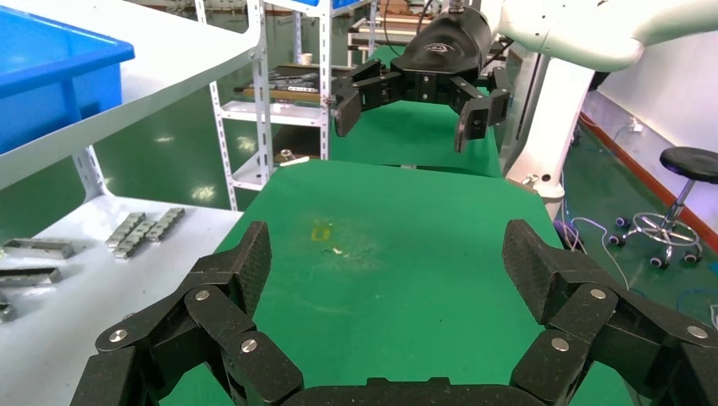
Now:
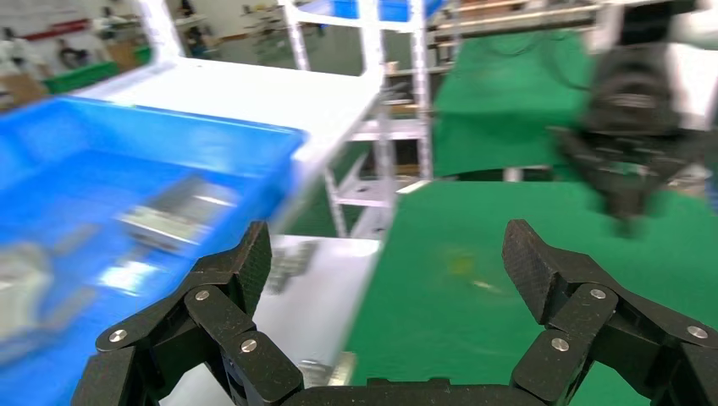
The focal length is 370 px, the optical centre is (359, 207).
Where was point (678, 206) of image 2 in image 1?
[522, 198]
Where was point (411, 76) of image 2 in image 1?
[319, 66]
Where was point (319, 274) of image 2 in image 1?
[181, 240]
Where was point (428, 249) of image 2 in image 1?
[293, 217]
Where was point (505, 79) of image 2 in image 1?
hidden
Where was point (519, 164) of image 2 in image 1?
[413, 163]
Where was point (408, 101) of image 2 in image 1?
[313, 89]
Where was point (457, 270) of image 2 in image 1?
[317, 237]
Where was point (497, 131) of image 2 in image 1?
[392, 127]
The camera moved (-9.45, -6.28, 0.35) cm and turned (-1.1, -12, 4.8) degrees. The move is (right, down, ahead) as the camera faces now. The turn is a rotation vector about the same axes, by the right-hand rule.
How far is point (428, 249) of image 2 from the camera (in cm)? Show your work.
In image 1: (293, 217)
Lens distortion: small
With the camera's turn undone = (293, 217) rotated by (1.1, 12, -4.8) degrees = (372, 212)
Parallax in x = 372 - 428 = -56 px
Pixels from centre = 372 - 359 = 13 px
Depth = (focal length × move right - pixels from centre × move ahead) / parallax = (370 × (-9.45) - 13 × 0.35) / (-56) = (-3496.5 - 4.55) / (-56) = -3501.05 / (-56) = 62.5 cm
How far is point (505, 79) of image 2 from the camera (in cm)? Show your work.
In image 1: hidden, so can't triangulate
Depth ≈ 127.8 cm
